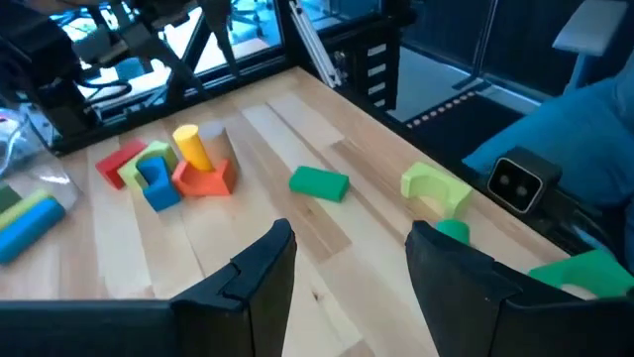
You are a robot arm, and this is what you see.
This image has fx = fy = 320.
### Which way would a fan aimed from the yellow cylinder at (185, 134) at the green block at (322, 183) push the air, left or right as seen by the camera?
Right

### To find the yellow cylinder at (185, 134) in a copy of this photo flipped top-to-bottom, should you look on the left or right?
Left

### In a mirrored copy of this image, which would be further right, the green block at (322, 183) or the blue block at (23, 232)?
The blue block

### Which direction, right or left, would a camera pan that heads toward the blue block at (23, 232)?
Left

